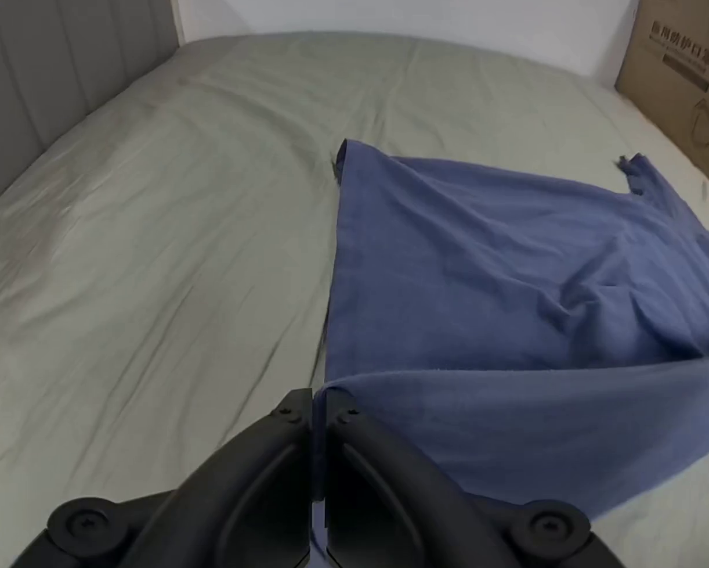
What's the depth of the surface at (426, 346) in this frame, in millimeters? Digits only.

220

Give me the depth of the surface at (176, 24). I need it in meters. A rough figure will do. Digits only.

0.67

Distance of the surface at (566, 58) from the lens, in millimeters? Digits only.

776

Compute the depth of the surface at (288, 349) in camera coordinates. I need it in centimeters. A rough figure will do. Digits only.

21

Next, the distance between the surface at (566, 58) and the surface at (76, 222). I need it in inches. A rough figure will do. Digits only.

52

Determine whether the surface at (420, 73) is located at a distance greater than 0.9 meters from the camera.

no

